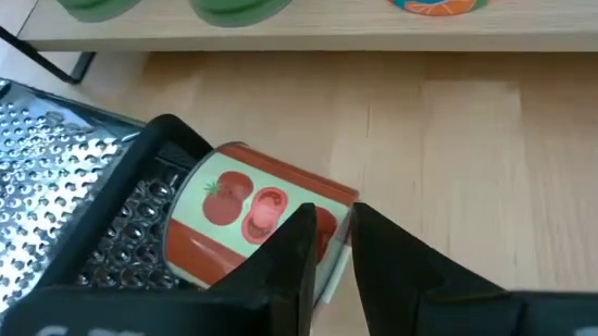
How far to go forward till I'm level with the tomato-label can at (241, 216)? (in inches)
0.2 in
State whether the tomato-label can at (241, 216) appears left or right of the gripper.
left
